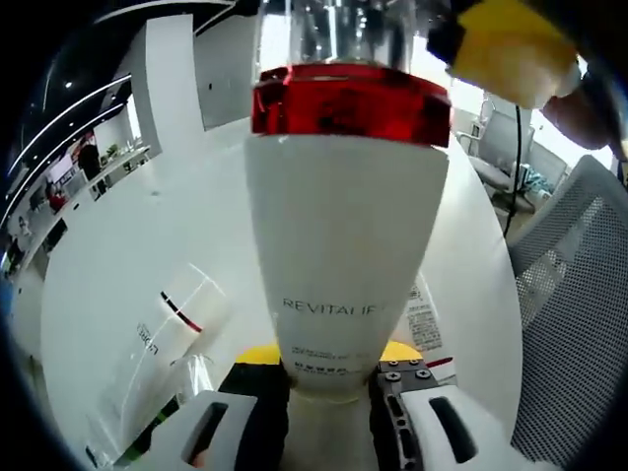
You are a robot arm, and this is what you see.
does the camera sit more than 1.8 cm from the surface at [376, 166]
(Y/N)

Y

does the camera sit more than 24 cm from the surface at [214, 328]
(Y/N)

N

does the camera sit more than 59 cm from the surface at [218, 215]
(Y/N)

N

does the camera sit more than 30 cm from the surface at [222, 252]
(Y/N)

N

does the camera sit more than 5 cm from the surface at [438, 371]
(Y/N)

Y

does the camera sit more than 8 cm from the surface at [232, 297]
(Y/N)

Y

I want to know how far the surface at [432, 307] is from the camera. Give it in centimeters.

12.7

